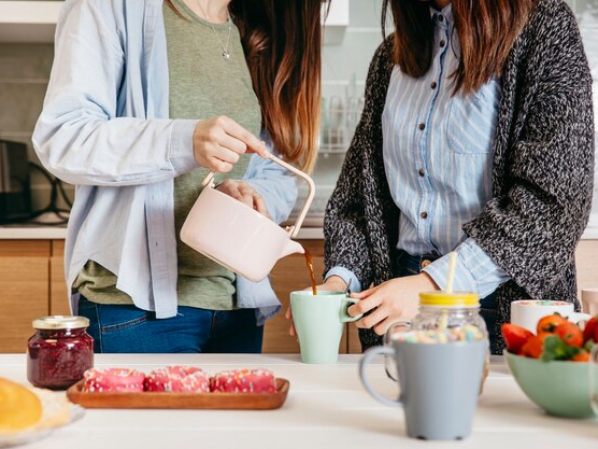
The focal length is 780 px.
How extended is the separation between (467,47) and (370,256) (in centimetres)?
40

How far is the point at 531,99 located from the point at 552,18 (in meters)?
0.14

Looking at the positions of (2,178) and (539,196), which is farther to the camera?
(2,178)

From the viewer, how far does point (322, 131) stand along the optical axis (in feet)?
9.52

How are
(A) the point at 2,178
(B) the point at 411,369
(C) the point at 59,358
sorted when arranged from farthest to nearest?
(A) the point at 2,178 > (C) the point at 59,358 > (B) the point at 411,369

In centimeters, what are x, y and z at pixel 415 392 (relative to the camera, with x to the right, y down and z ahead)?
(11, 15, 72)

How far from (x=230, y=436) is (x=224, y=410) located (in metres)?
0.10

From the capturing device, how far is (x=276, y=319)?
241cm

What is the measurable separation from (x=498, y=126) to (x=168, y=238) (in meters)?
0.59

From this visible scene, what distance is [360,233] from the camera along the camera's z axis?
1.43 m

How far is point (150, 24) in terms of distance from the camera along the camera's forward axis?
4.50ft

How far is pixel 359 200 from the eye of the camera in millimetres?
1484

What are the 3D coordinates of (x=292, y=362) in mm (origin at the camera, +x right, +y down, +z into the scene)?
(-10, 197, 1123)

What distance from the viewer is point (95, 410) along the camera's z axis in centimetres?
82

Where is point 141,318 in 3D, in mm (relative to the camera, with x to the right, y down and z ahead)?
(-270, 161, 1351)

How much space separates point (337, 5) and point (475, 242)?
62.4 inches

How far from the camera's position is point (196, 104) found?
146cm

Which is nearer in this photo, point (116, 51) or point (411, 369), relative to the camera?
point (411, 369)

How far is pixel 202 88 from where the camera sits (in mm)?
1469

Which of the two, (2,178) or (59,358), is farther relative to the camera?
(2,178)

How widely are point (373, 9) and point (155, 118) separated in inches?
72.3

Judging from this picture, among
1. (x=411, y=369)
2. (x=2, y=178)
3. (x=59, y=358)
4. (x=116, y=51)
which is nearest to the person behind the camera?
(x=411, y=369)

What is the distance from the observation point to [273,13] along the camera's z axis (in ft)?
5.30
